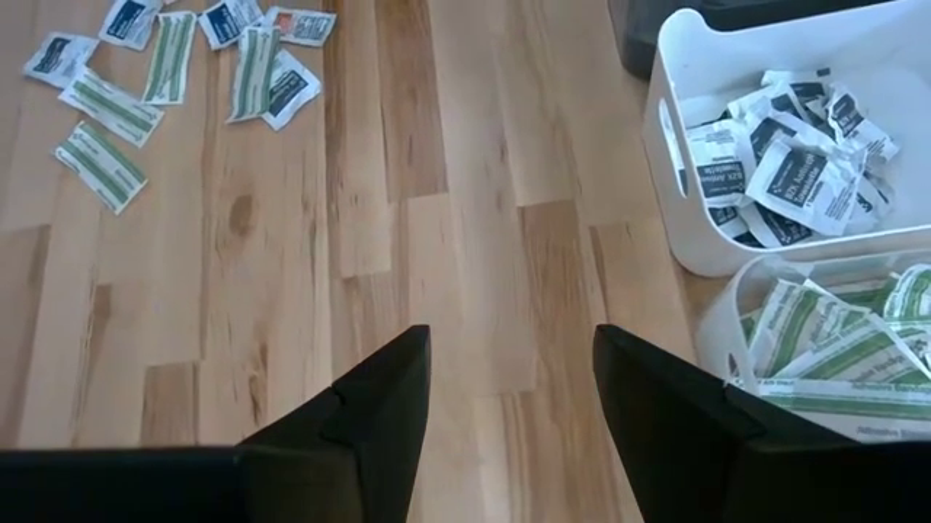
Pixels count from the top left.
Prompt: Robot, how far are your fingertips from the thin green-white strip packet at (166, 86)? Roughly is fine. Use a full sentence.
Response: The distance from the fingertips to the thin green-white strip packet at (166, 86) is 405 millimeters.

Prompt: Give me the fingertip distance to the green-striped packet at (111, 175). Roughly is fine. Use a full sentence.
Response: The distance from the fingertips to the green-striped packet at (111, 175) is 393 millimeters.

Prompt: Move the jaws to point at the white bin at (867, 42): how far each way? Roughly is fine. Use a full sentence.
Response: Before approaching the white bin at (867, 42), the arm must first move 228 millimeters to the right and 80 millimeters up.

Prompt: Which way is the green-and-white packet at (874, 413), left or right of the gripper jaws? Use a full sentence.
Response: In the photo, the green-and-white packet at (874, 413) is found to the right of the gripper.

Prompt: How far past the fingertips, in the pointing direction, is the white bin at (867, 42)? Roughly is fine. Use a full sentence.
Response: The gripper's remaining advance to be level with the white bin at (867, 42) is 216 millimeters.

Prompt: Along the gripper's pointing direction, how far is the fingertip plane from the green-and-white packet at (874, 413)? Roughly is fine. Use a full sentence.
Response: Along where the gripper points, the separation between its tips and the green-and-white packet at (874, 413) is 82 millimeters.

